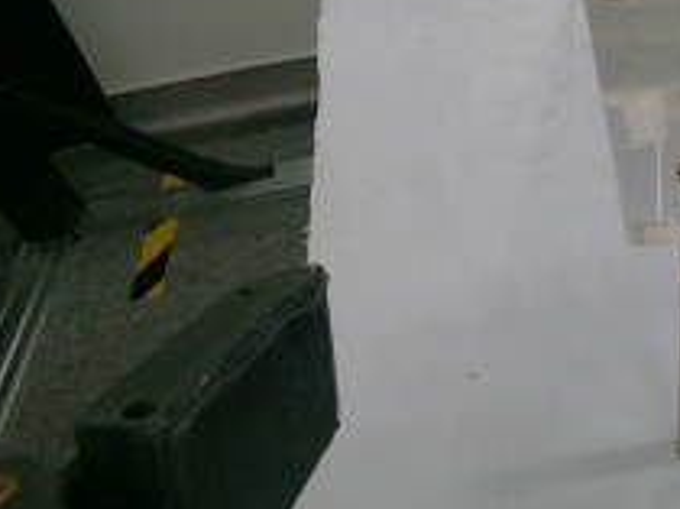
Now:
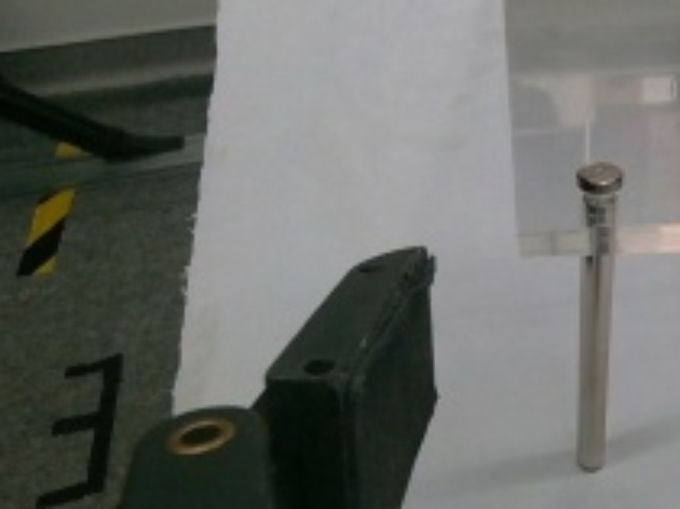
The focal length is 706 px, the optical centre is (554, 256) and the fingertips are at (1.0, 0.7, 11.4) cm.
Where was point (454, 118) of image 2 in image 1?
[543, 129]
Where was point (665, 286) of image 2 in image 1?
out of view
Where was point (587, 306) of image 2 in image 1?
out of view
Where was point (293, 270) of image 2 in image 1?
[400, 277]
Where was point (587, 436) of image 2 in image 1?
out of view
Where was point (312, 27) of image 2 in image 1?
[405, 52]
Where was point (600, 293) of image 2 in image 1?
out of view
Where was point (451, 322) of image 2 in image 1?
[548, 319]
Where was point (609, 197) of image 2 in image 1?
out of view
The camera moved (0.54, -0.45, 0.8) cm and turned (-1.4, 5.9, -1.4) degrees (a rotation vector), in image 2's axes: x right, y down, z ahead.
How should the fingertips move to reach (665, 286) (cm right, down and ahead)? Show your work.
Same point in image 1: out of view, so can't triangulate
Estimated depth ≈ 19.4 cm
Right of the camera = (x - centre x) * depth / focal length = (665 - 554) * 19.4 / 706 = 3.1 cm
Down from the camera = (y - centre y) * depth / focal length = (286 - 256) * 19.4 / 706 = 0.8 cm
From the fingertips = (right, down, depth) - fingertips = (3.1, 0.8, 19.4) - (1.0, 0.7, 11.4) = (2.1, 0.1, 8.0) cm
Between the fingers? no
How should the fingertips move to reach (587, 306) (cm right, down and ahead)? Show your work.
Same point in image 1: out of view, so can't triangulate
Estimated depth ≈ 13.8 cm
Right of the camera = (x - centre x) * depth / focal length = (587 - 554) * 13.8 / 706 = 0.6 cm
Down from the camera = (y - centre y) * depth / focal length = (306 - 256) * 13.8 / 706 = 1.0 cm
From the fingertips = (right, down, depth) - fingertips = (0.6, 1.0, 13.8) - (1.0, 0.7, 11.4) = (-0.4, 0.3, 2.4) cm
Between the fingers? no
